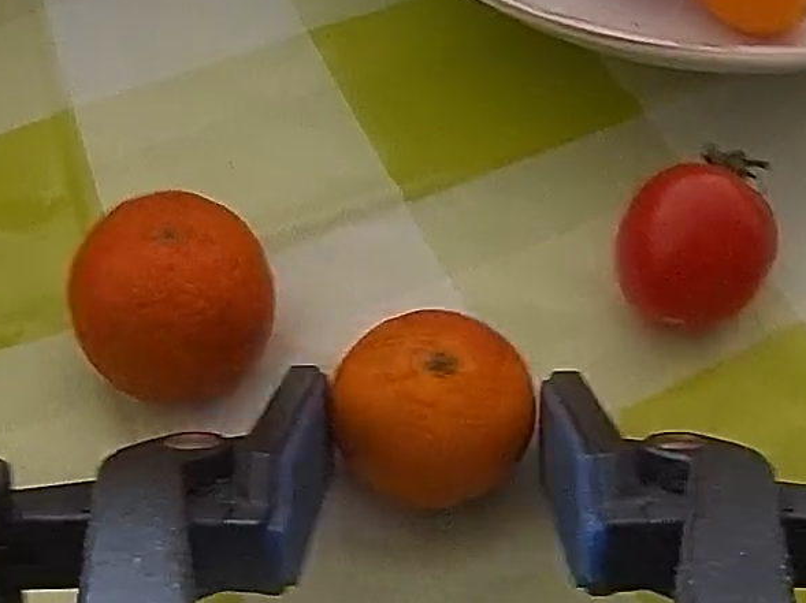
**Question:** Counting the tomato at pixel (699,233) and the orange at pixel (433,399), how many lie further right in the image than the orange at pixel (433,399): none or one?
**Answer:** one

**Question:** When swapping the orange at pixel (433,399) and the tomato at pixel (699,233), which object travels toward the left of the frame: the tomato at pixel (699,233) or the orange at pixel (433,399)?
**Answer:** the tomato

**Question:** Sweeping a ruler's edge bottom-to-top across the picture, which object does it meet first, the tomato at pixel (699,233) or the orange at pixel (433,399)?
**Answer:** the orange

